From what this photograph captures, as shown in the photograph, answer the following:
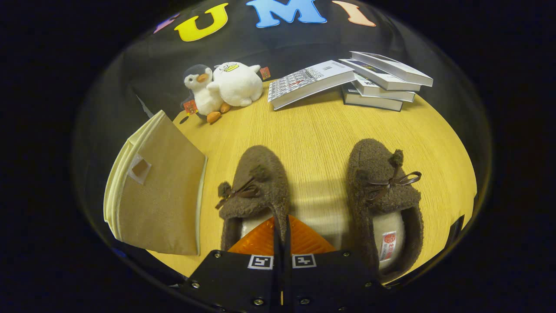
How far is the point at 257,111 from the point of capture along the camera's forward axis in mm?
376

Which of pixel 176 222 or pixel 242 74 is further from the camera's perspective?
pixel 242 74

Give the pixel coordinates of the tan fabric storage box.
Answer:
(160, 195)

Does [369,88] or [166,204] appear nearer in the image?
[166,204]

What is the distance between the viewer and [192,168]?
252 millimetres

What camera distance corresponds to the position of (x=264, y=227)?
0.115 m

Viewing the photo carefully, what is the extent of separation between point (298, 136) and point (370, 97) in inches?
8.47

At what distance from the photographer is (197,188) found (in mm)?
255

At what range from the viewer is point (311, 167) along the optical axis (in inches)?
9.59

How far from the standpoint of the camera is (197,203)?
0.795ft

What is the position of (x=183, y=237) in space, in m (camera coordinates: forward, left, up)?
(0.170, 0.172, -0.150)

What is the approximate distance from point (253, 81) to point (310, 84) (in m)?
0.185

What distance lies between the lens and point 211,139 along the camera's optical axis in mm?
360

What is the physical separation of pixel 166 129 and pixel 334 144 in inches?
12.34

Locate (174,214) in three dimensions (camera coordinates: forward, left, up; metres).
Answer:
(0.172, 0.180, -0.102)

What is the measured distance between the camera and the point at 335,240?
16.1cm

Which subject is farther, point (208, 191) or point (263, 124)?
point (263, 124)

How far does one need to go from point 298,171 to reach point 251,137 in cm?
15.2
